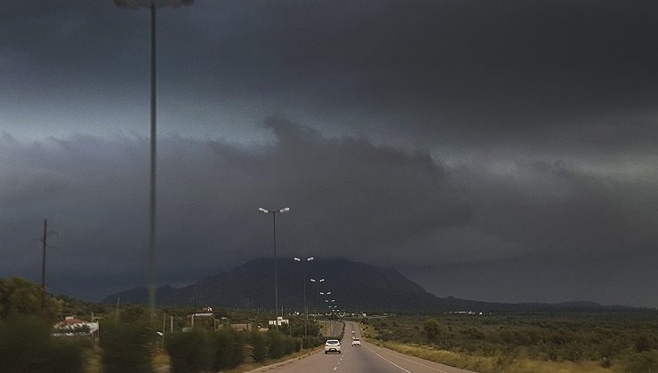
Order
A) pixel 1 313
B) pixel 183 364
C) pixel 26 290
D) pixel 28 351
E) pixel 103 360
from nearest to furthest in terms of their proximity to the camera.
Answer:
pixel 28 351
pixel 103 360
pixel 183 364
pixel 1 313
pixel 26 290

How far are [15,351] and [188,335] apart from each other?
47.4 ft

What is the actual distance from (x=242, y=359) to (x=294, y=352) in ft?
111

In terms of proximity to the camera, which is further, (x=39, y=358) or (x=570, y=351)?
(x=570, y=351)

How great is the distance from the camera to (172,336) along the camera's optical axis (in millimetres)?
30891

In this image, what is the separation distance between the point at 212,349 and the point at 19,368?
1737 centimetres

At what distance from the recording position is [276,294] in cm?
6562

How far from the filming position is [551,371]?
3809 centimetres

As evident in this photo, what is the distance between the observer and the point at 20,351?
17094mm

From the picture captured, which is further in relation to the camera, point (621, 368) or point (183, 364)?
point (621, 368)

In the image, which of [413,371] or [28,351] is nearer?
[28,351]

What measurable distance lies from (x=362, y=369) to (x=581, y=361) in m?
23.8

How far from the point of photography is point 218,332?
36875 mm

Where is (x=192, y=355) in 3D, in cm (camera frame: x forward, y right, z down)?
(3103, -541, 671)

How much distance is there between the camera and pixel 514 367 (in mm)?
39531

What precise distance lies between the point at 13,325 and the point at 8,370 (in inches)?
39.1

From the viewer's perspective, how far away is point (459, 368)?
46531mm

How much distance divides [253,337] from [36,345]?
3155 cm

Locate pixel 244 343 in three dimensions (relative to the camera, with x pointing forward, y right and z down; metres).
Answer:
(42.56, -4.57, 8.53)

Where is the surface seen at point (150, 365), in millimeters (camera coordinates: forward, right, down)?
(21047, -4791, 4815)

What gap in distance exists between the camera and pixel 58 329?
21.7 meters

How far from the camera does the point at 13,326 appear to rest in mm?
17297

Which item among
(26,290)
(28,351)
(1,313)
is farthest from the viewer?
(26,290)
